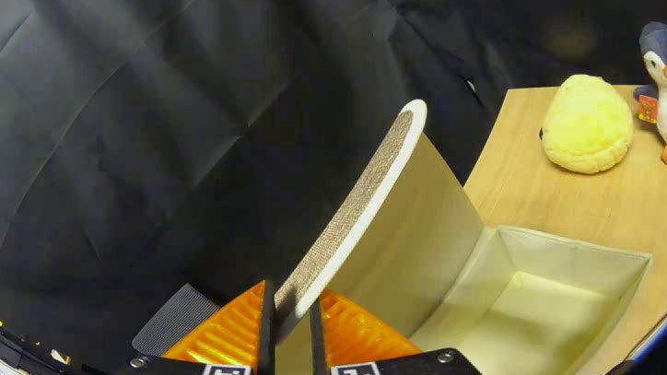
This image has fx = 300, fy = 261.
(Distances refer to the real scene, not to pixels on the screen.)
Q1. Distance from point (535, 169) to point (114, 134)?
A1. 90.3 centimetres

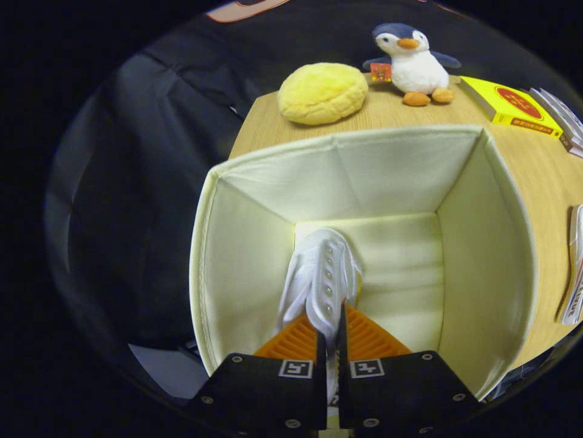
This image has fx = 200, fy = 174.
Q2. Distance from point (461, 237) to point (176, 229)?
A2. 85.2 centimetres

